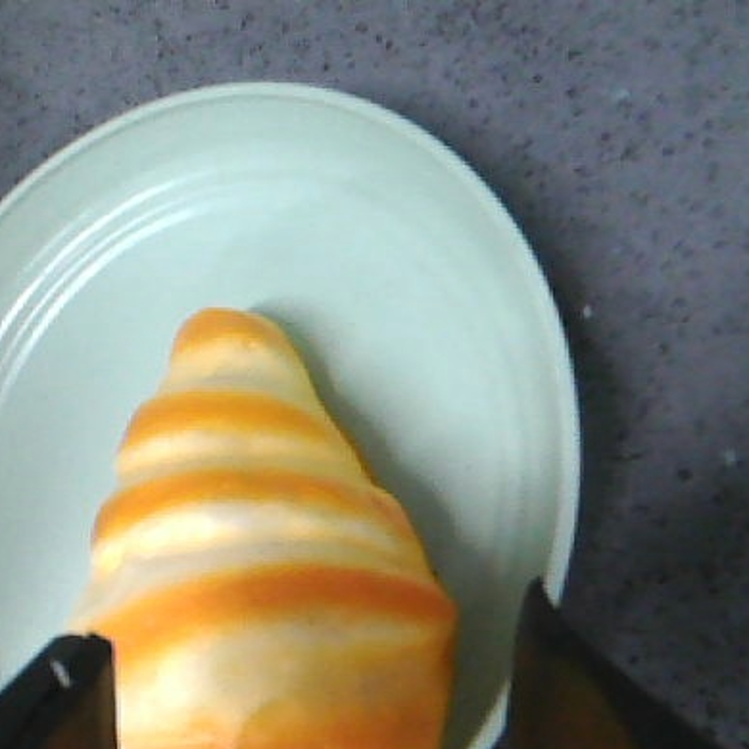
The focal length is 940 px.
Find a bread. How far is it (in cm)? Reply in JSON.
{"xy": [275, 613], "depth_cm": 15.3}
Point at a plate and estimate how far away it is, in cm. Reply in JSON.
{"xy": [290, 202], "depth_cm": 23.9}
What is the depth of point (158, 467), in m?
0.18
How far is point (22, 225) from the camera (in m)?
0.26
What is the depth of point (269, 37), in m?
0.27
